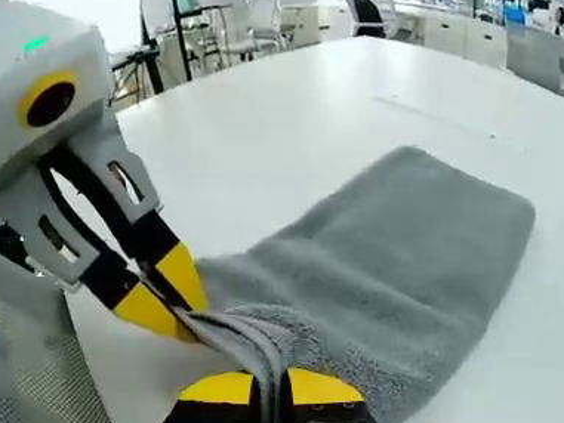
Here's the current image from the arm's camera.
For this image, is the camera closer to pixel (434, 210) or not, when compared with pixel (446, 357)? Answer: No
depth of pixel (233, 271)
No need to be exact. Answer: 247 millimeters
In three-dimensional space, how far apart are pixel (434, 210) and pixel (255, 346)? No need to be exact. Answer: 251 millimeters
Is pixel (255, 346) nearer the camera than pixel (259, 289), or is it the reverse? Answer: Pixel (255, 346)
